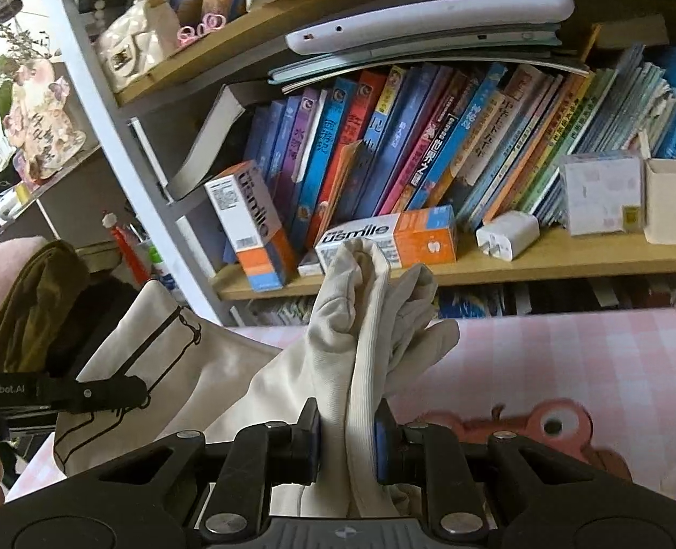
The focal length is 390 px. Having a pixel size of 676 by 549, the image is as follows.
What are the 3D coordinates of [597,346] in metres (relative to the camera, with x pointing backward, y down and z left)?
(-0.278, 0.054, -0.214)

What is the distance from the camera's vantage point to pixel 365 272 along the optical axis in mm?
152

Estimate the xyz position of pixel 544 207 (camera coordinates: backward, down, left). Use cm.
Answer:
(-36.2, -7.1, -20.6)

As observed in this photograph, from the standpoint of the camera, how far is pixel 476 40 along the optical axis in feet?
0.862

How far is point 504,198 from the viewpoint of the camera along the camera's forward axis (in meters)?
0.377

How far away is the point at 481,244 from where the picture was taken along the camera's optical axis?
377 mm

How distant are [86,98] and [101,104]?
28 millimetres

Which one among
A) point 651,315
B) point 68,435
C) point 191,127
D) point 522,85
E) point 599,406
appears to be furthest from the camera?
point 191,127

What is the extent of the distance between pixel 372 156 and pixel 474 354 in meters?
0.224

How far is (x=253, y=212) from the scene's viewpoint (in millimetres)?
420

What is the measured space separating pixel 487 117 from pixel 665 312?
0.806 feet

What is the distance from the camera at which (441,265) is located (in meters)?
0.389

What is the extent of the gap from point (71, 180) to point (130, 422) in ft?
2.372

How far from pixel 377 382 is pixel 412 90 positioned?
0.326m

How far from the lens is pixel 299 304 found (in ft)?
1.729

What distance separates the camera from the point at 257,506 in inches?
2.26

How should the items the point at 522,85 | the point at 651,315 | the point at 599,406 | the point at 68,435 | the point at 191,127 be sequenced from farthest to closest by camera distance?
the point at 191,127 → the point at 522,85 → the point at 651,315 → the point at 599,406 → the point at 68,435

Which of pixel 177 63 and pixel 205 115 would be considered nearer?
pixel 177 63

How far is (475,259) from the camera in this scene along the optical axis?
376 millimetres

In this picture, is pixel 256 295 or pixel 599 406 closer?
pixel 599 406

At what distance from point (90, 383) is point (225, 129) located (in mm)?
307

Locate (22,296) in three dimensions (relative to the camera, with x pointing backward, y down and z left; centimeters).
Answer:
(-44.3, 1.9, 45.1)

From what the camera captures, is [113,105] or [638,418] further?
[113,105]
